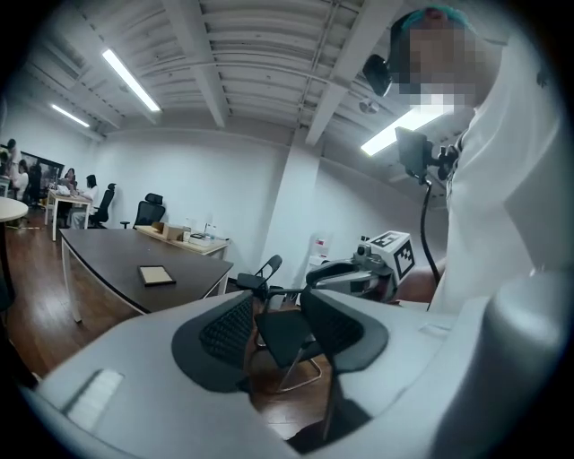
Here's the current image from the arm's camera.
Operator: I want to know how far point <280, 333> is from the camera.
A) 1.46 m B) 0.74 m C) 0.37 m
Robot: B
Operator: I want to know how far point <247, 192> is from the camera.
A) 1.33 m B) 2.00 m C) 0.89 m D) 0.60 m
Robot: B
Operator: I want to know how far point <309, 182> is from the camera.
A) 0.65 m B) 1.13 m C) 1.94 m
Robot: C
Operator: I want to know how far point <273, 139> is from the camera.
A) 0.99 m B) 1.97 m C) 0.50 m D) 0.25 m
Robot: B
Operator: I want to know how far point <182, 256> is from the camera.
A) 0.79 m B) 0.54 m
Robot: A
Operator: I want to know how far point <233, 196> is from the camera.
A) 0.51 m B) 1.97 m C) 0.26 m D) 1.00 m
Robot: B
